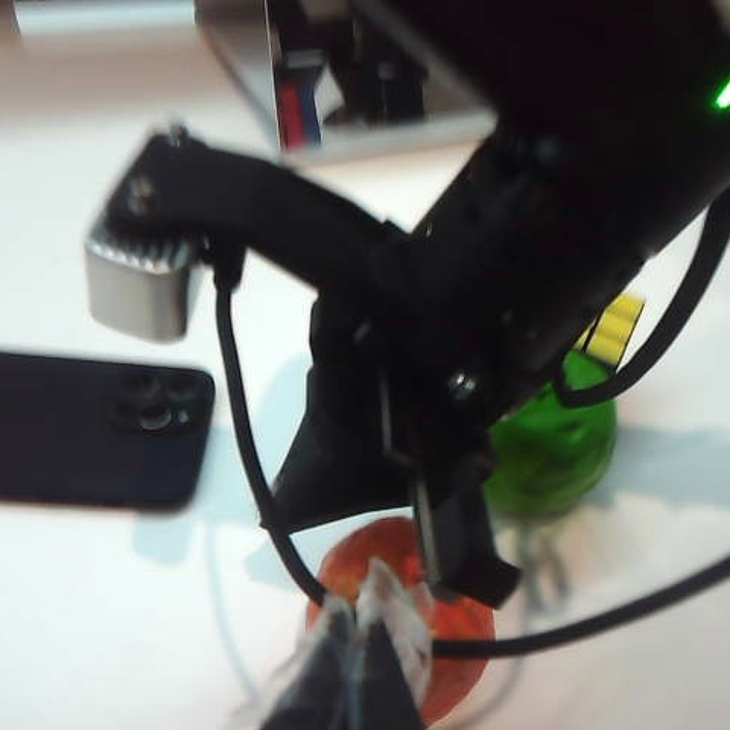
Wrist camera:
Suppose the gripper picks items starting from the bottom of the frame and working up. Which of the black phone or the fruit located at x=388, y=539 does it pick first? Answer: The fruit.
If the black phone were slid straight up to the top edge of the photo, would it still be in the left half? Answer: Yes.
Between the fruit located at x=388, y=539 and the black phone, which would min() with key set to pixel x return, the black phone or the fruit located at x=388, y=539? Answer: The black phone.
